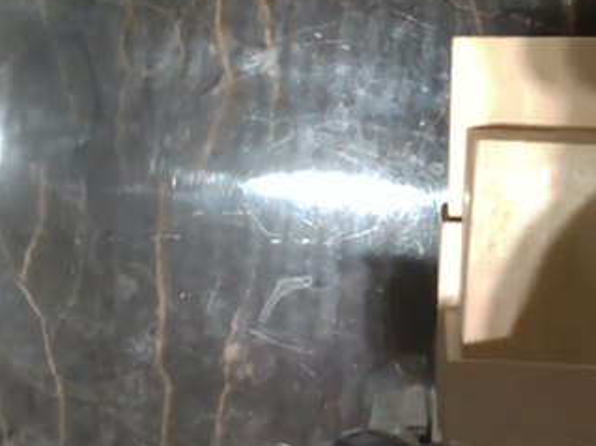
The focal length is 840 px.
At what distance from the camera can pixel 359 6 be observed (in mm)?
278

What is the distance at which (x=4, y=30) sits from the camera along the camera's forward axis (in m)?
0.299

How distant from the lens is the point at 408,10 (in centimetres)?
27.6

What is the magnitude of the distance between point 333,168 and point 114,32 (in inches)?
3.38

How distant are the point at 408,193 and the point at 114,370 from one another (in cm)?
12.0

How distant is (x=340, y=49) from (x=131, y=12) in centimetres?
7.1

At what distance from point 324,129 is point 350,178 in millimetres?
19

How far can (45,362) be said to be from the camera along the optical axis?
1.018 ft

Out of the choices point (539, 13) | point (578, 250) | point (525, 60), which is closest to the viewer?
point (578, 250)

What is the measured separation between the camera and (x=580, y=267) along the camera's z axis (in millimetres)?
182

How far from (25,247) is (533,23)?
7.44 inches

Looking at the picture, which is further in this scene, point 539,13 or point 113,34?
point 113,34

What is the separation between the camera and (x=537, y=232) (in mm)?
183

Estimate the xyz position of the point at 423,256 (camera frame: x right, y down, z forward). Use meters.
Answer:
(0.042, 0.011, 0.285)

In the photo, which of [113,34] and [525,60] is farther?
[113,34]

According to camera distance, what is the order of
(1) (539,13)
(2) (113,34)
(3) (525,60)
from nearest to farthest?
(3) (525,60)
(1) (539,13)
(2) (113,34)

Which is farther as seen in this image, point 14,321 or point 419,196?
point 14,321

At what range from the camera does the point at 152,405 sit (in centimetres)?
30.6

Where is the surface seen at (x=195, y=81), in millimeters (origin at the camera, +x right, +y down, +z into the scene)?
(-34, -48, 290)

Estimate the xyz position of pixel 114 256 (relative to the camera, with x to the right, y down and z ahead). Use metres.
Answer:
(-0.062, 0.012, 0.302)

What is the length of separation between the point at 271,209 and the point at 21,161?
0.286 feet

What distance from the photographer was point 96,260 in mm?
303

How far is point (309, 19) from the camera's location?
0.924 feet
